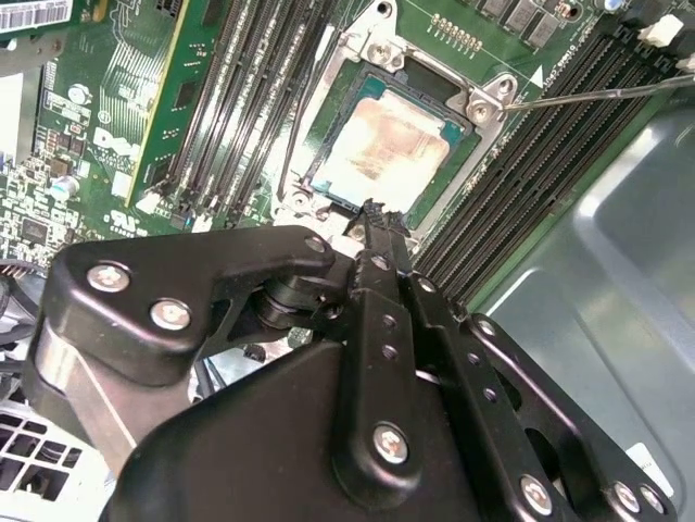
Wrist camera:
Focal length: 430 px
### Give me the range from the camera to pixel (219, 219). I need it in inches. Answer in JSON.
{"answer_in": 7.7}

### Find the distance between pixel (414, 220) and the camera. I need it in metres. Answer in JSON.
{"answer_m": 0.203}

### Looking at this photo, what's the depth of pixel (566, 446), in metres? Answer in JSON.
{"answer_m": 0.094}

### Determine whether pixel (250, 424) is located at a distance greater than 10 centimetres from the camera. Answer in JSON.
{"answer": false}

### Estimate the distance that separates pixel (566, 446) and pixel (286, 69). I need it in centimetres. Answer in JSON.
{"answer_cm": 15.2}

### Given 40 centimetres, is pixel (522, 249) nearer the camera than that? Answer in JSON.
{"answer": true}

